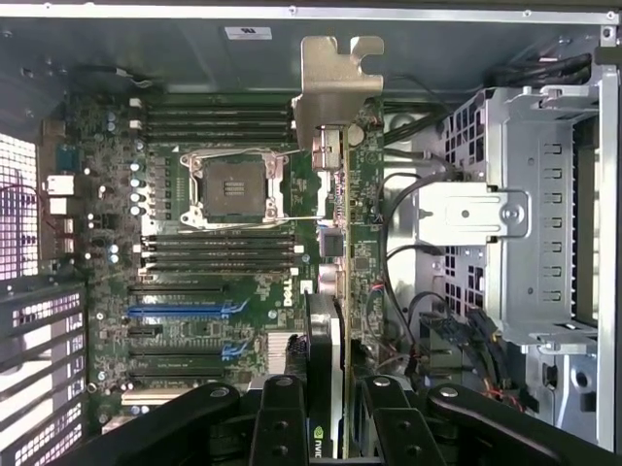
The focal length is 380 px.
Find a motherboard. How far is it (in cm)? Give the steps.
Location: (212, 223)
Edge pixels: (75, 263), (377, 259)
Apparent span = √((377 − 75)² + (263 − 259)²) = 302 px
Actual span ≈ 28.8 cm
Distance = focal length × actual span / apparent span = 380 × 28.8 / 302 = 36.2 cm
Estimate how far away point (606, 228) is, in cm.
22.7
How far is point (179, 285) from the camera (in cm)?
36.4
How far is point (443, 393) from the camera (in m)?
0.10
